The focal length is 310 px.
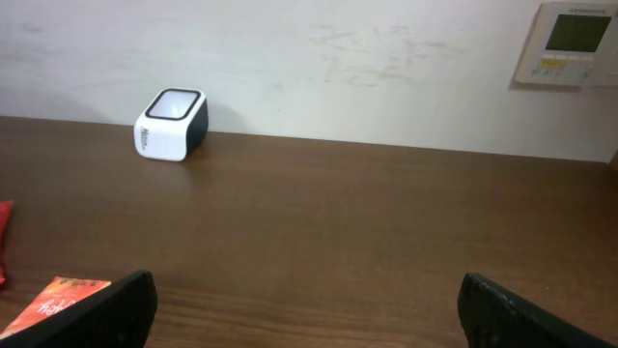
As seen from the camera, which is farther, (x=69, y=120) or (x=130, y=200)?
(x=69, y=120)

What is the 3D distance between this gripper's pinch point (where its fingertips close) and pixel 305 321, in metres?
0.21

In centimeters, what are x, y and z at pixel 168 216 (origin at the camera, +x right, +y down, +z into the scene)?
(-17.5, 5.5, 39.7)

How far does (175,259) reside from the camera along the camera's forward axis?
1.091 ft

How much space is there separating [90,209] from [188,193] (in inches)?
4.76

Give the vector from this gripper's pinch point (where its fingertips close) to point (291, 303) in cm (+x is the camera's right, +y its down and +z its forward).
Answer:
(-1.4, 8.7, 19.7)

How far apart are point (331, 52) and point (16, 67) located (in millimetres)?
613

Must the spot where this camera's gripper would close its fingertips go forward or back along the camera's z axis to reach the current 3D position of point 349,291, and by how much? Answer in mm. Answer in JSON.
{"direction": "forward", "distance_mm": 213}

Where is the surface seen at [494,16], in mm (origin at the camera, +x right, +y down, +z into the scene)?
(308, -254, 506)

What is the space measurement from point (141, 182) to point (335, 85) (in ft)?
1.20

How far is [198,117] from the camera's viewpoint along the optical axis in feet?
1.79

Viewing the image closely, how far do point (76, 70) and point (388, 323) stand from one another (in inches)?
27.39

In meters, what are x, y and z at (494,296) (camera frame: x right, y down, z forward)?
(0.047, 0.031, 0.078)

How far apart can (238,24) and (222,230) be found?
0.36 meters

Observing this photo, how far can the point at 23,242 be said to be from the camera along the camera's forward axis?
34.2 centimetres

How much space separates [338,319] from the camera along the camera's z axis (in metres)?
0.28

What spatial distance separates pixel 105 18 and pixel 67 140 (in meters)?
0.23

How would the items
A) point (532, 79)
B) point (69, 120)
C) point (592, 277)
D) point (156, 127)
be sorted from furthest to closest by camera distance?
point (69, 120) → point (532, 79) → point (156, 127) → point (592, 277)

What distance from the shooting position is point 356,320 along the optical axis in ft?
0.92

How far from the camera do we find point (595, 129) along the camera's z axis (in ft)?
1.93

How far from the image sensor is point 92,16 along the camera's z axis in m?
0.55

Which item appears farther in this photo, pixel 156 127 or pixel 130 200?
pixel 156 127

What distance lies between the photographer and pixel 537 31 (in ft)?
1.67

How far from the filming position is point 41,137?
1.887 ft

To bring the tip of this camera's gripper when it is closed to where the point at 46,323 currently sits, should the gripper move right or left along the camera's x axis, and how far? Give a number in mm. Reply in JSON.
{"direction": "left", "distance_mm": 52}

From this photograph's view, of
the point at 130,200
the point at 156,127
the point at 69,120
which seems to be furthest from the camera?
the point at 69,120

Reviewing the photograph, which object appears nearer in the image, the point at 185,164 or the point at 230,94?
the point at 185,164
